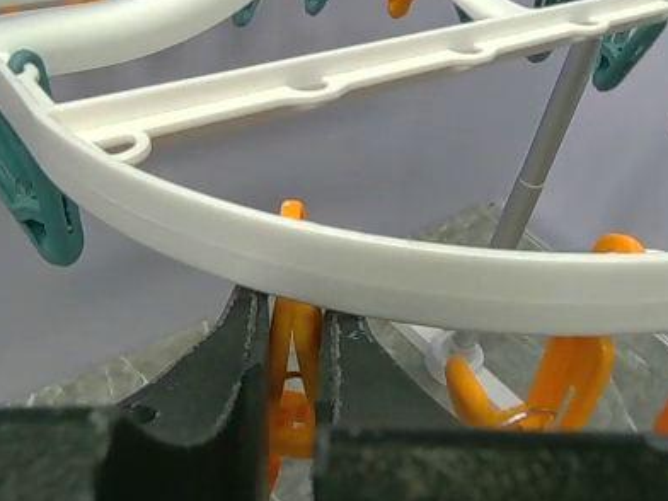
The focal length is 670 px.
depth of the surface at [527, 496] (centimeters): 3.3
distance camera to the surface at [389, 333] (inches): 29.4
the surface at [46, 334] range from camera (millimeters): 574
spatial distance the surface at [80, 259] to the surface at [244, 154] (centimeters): 16.6
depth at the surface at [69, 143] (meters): 0.144
